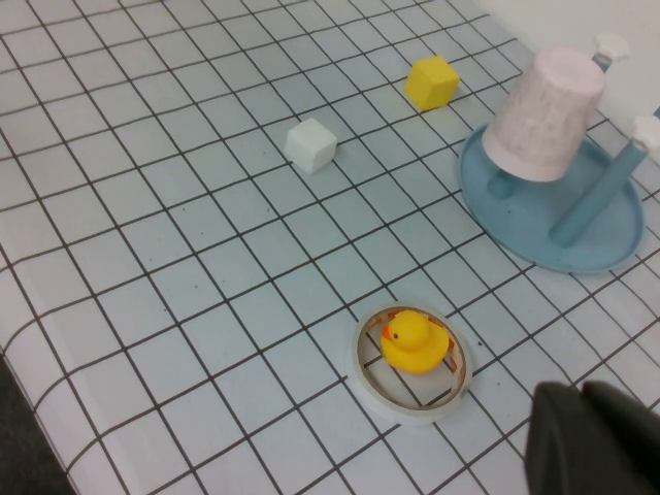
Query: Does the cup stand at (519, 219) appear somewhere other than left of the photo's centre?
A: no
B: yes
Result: B
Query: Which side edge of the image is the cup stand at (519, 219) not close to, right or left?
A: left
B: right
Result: A
